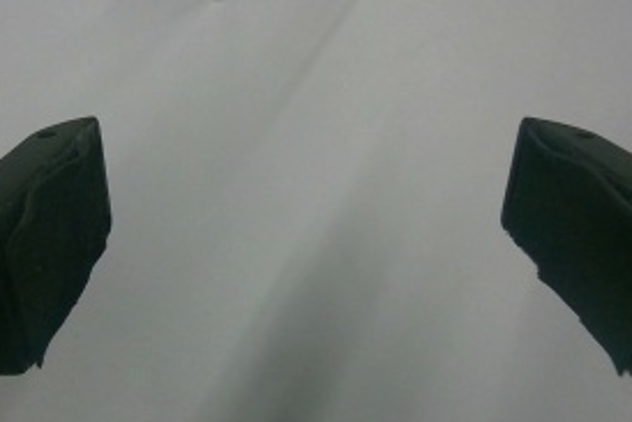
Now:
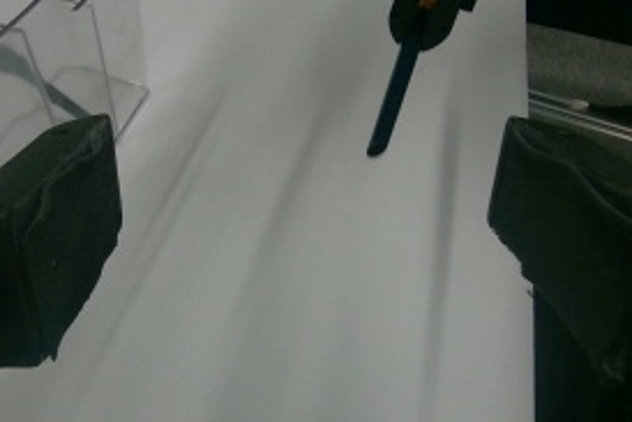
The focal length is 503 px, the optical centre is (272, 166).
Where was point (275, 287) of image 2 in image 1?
[477, 52]
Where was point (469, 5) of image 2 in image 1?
moved
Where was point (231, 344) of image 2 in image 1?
[429, 94]
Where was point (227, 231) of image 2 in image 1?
out of view
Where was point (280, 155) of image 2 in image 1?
out of view
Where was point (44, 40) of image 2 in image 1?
out of view
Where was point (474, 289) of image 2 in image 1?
out of view
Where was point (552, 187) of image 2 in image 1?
on the gripper
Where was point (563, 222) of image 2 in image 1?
on the gripper
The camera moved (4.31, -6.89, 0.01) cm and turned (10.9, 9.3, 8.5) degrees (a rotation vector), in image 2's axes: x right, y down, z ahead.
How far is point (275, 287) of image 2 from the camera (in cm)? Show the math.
Same point in image 1: (477, 52)
Lens distortion: small
Without the rotation = (477, 52) rotated by (-10.9, -9.3, -8.5) degrees = (372, 132)
Parallax in y = 132 − 287 = -155 px
Pixels from centre = 132 − 166 = -34 px
Depth = (focal length × move down − pixels from centre × move ahead) ÷ parallax = (503 × (-6.89) − (-34) × 0.01) ÷ (-155) = (-3465.67 − (-0.34)) ÷ (-155) = -3465.33 ÷ (-155) = 22.4 cm
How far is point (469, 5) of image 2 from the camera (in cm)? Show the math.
Same point in image 1: it moved, so can't triangulate
Estimated depth ≈ 19.5 cm
